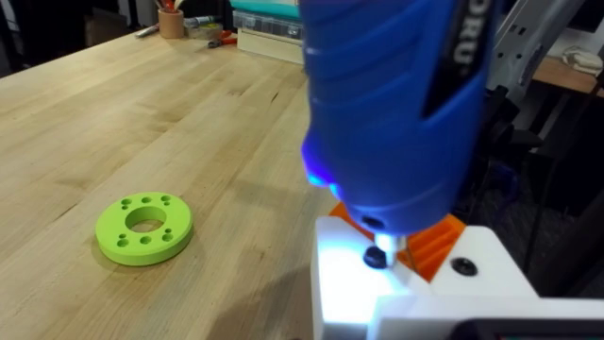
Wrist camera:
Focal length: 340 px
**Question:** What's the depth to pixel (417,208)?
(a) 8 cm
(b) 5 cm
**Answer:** (a)

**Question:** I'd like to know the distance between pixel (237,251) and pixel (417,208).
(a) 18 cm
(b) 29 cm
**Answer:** (b)

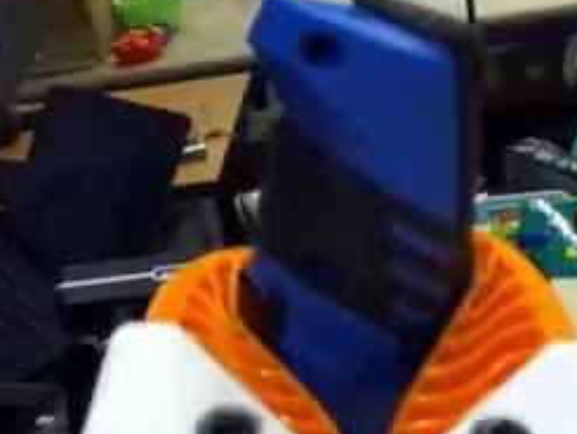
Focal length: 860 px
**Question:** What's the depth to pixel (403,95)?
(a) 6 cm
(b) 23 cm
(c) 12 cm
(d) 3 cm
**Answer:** (c)

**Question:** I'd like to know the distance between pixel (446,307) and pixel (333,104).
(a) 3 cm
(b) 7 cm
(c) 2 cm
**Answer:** (a)

